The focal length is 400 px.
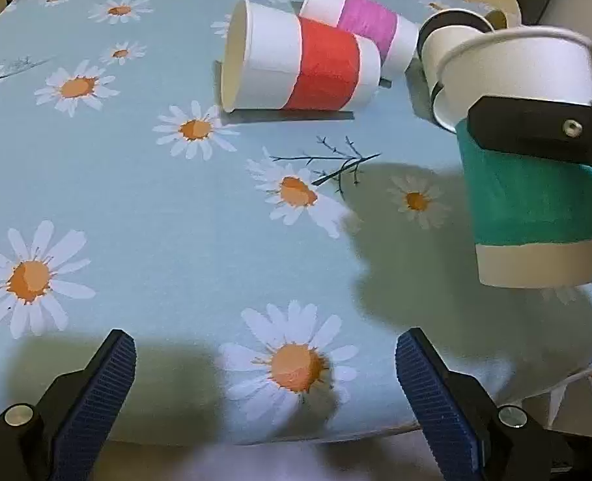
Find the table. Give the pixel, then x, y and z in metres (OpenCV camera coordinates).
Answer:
(111, 212), at (-0.096, -0.014, 0.193)

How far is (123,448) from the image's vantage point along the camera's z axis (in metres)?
0.463

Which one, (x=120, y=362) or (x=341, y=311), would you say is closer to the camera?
(x=120, y=362)

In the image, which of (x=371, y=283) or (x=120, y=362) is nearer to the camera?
(x=120, y=362)

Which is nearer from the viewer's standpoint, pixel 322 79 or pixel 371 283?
pixel 371 283

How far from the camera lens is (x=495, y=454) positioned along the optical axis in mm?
69

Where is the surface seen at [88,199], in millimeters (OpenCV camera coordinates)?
(-111, -22, 194)

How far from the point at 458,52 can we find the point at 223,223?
0.136 meters

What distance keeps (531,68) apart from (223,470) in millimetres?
551

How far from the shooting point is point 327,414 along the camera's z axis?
0.165 m

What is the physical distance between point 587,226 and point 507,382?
0.110 m

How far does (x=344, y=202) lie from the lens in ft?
0.738

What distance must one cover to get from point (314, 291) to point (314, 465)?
0.430 m

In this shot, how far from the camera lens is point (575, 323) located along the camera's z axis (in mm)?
208

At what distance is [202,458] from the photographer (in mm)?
482

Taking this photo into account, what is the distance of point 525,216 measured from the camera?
12.3 cm

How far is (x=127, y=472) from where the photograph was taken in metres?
0.447

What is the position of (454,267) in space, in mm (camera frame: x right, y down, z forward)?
(89, 15, 214)
